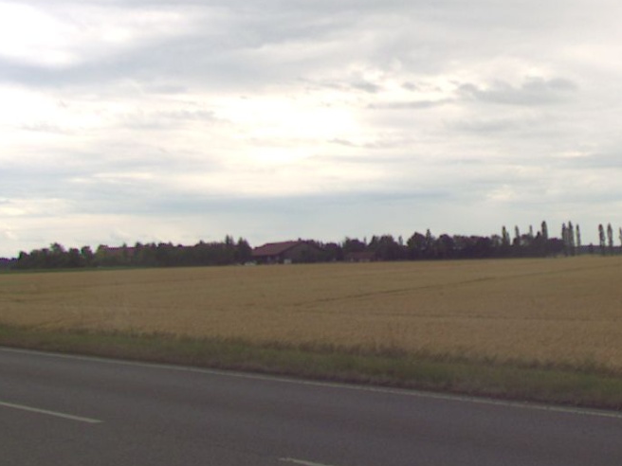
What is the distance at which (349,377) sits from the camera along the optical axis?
43.6ft

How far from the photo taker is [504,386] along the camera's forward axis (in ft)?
37.5

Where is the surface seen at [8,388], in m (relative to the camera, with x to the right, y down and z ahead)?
(-4.09, 2.08, 13.35)

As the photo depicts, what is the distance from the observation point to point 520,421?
30.9 feet

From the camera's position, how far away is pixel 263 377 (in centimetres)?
1446

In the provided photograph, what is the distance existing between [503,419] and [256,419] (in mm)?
2555

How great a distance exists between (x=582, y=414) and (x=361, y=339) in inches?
395

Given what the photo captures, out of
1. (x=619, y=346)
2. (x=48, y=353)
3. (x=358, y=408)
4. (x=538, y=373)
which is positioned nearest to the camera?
(x=358, y=408)

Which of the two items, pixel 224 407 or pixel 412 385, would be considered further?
pixel 412 385

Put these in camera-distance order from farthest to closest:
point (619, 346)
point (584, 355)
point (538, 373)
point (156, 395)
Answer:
point (619, 346), point (584, 355), point (538, 373), point (156, 395)

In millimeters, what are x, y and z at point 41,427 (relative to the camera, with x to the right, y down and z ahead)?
(-2672, 1898, 9744)

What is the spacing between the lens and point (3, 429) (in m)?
9.70

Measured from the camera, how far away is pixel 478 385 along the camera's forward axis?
38.8ft

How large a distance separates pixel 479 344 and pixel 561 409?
768 cm

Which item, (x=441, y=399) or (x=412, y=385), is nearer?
(x=441, y=399)

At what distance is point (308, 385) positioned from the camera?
13.1m

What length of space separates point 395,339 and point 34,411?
9981 millimetres

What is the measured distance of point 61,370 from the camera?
53.2 feet

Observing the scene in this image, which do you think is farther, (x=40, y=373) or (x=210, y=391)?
(x=40, y=373)

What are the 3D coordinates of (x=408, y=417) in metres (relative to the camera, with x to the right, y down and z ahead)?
(1.02, 1.86, 9.75)

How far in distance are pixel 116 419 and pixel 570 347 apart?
9734mm

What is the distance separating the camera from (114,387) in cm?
1327

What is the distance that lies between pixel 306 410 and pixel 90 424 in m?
2.28
